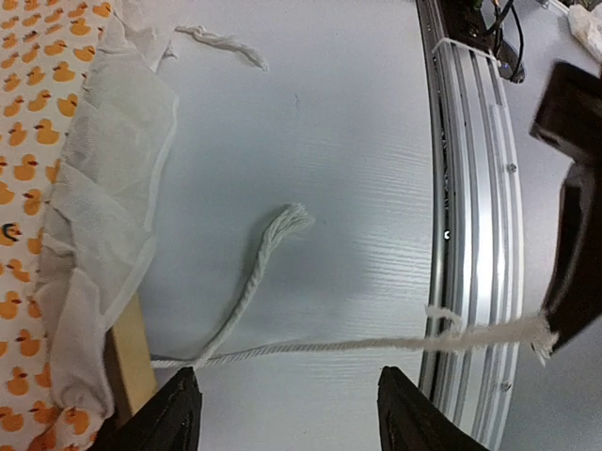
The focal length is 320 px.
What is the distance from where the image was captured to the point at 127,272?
0.163 m

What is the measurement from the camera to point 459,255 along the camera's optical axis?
0.287 meters

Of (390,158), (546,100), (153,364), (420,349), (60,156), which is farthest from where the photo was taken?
(390,158)

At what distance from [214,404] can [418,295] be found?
20.8 cm

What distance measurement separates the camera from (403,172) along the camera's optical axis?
0.991 ft

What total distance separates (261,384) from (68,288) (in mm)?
172

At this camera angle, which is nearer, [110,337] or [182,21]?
[110,337]

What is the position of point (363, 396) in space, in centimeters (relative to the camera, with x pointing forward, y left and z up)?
(25.5, -6.5, -15.9)

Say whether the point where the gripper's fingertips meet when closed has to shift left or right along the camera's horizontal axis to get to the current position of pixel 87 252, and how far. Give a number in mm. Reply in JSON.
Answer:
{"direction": "left", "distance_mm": 114}

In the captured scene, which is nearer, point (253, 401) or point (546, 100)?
point (546, 100)

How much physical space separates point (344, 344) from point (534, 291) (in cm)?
23.3

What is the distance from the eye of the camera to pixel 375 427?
0.250 metres

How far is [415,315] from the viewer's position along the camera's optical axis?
0.276 m

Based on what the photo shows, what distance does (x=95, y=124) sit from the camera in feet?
0.557

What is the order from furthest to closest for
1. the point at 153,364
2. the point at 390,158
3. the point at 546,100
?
1. the point at 390,158
2. the point at 153,364
3. the point at 546,100

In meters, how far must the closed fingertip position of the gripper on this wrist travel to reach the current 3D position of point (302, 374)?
0.179

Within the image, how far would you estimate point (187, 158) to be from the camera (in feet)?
0.909

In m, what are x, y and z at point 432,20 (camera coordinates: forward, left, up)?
(0.352, -0.193, 0.275)

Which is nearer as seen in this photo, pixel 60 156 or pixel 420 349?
pixel 60 156

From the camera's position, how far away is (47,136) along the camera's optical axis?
5.79 inches

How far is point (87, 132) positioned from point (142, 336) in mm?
139

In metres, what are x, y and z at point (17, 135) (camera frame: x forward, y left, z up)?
(0.137, 0.163, 0.050)

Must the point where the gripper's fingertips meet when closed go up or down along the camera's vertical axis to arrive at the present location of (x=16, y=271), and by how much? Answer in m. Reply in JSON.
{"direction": "up", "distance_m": 0.023}

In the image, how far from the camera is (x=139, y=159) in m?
0.197

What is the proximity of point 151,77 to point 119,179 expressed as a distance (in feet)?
0.301

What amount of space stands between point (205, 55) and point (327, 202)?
0.660 ft

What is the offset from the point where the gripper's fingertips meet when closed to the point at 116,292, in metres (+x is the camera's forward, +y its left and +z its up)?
(0.064, 0.097, 0.012)
